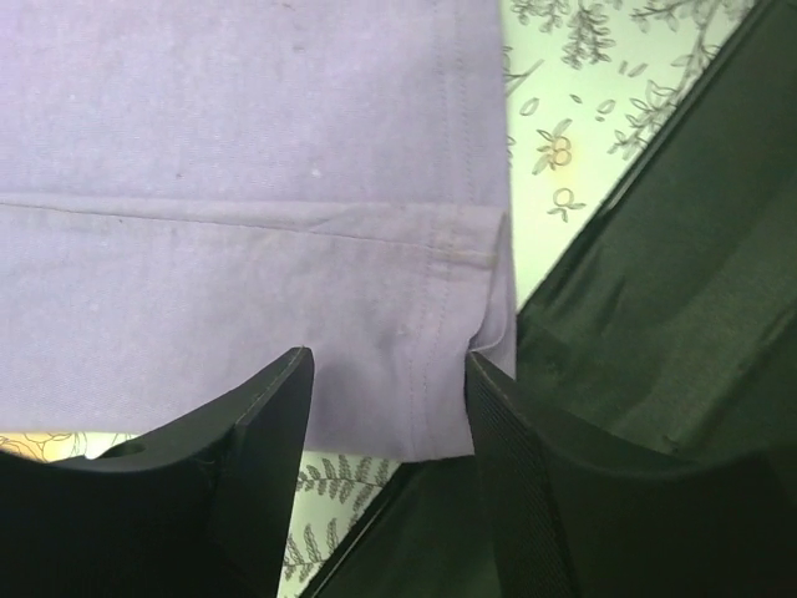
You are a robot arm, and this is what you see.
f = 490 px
Should the hand be moved left or right to match up with the purple cloth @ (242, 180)?
Left.
How far to go forward till I'm level with the purple cloth? [mm]
Around 58 mm.
